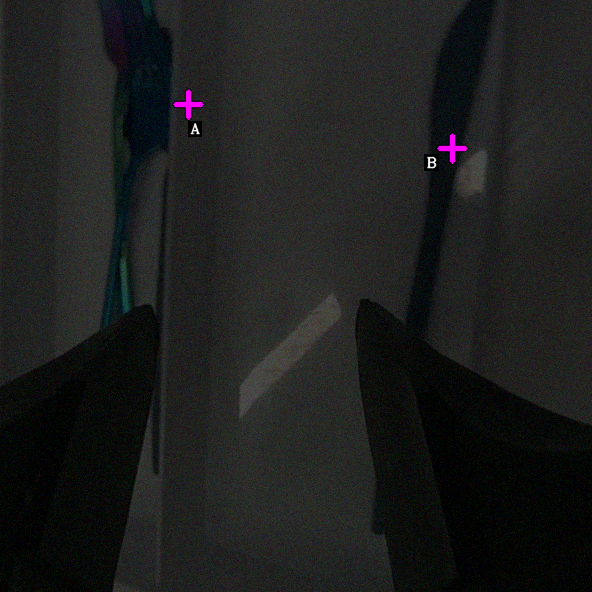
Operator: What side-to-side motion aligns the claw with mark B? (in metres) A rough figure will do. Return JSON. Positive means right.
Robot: {"right_m": 0.06}
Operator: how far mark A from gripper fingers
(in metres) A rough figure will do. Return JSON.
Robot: {"value_m": 0.09}
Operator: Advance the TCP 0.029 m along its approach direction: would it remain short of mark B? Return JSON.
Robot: {"value": true}
